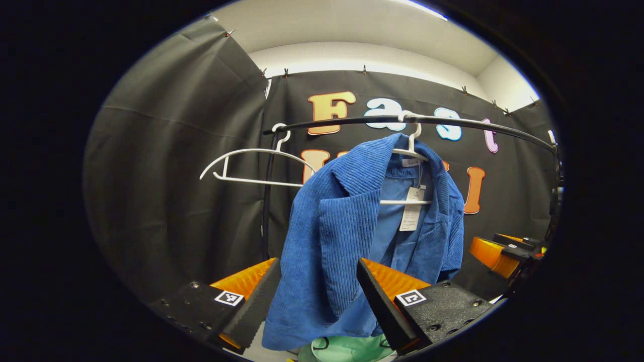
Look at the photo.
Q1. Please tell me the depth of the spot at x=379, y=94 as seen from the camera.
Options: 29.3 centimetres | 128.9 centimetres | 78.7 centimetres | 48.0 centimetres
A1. 78.7 centimetres

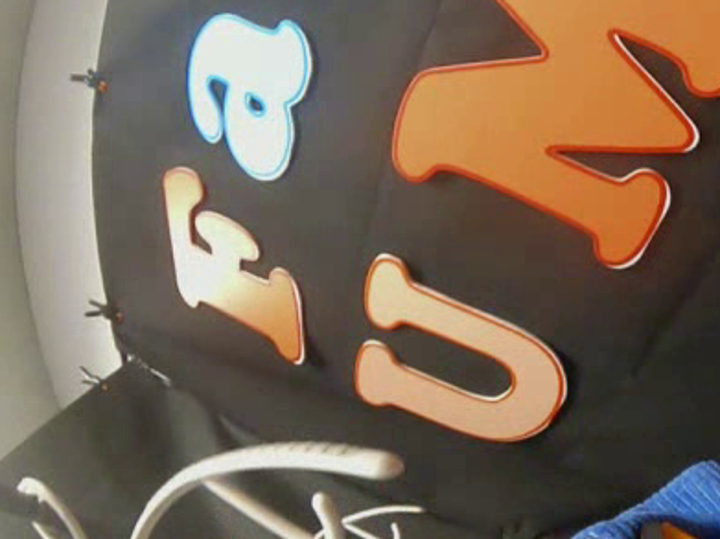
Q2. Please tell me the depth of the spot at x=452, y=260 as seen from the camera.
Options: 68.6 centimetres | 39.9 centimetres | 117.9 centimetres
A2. 68.6 centimetres

